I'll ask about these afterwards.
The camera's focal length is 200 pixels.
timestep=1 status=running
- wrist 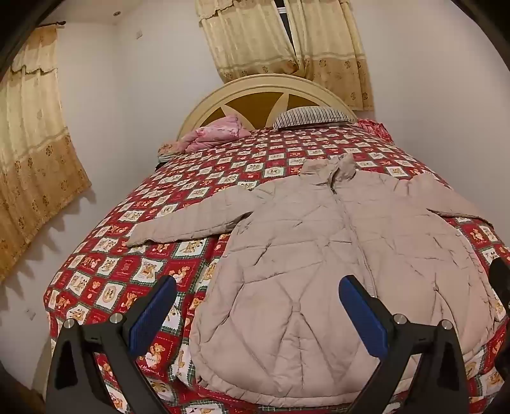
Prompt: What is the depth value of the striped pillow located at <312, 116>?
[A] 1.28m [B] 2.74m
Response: A

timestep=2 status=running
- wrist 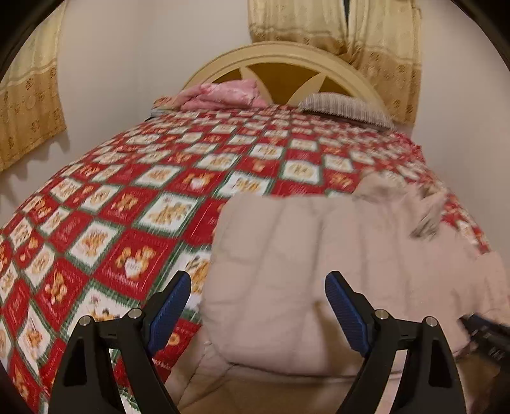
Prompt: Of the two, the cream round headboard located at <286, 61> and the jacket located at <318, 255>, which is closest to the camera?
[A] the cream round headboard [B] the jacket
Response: B

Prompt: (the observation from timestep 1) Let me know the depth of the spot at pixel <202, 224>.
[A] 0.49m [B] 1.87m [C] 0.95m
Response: A

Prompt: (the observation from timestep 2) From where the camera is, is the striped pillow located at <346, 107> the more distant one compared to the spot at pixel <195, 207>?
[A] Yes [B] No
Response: A

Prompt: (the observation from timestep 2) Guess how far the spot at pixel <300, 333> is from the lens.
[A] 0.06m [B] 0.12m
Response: B

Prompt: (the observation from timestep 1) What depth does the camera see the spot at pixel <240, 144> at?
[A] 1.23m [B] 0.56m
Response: A

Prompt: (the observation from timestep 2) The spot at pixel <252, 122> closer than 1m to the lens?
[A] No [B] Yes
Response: B

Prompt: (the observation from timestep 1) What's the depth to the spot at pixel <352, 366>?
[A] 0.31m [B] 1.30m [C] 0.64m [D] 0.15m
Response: D

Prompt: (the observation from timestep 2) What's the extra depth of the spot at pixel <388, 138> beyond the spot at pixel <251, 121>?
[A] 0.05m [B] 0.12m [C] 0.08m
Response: B

